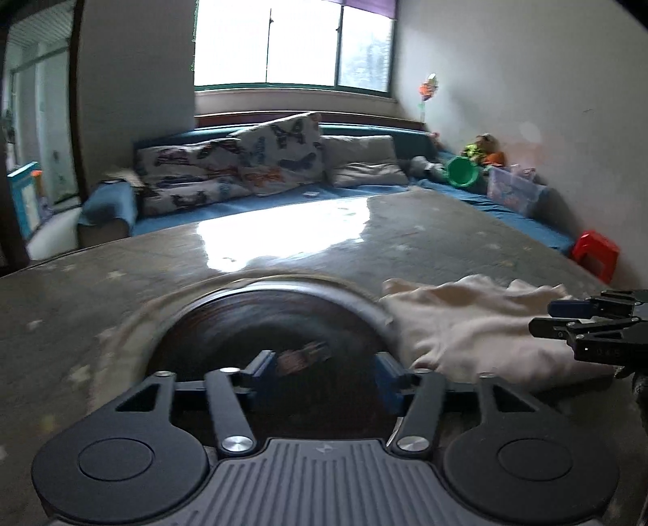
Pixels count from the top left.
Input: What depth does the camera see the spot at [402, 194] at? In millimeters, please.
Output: Somewhere near 674 mm.
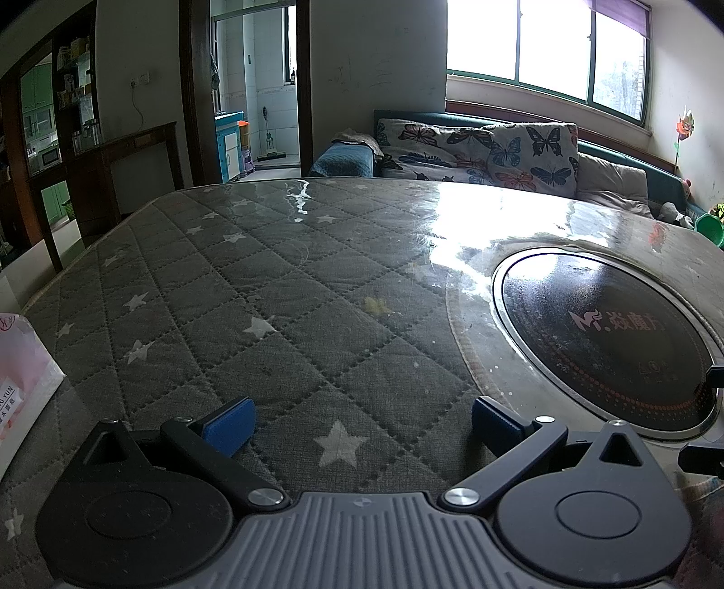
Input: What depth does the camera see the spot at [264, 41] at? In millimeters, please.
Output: Somewhere near 2969 mm.
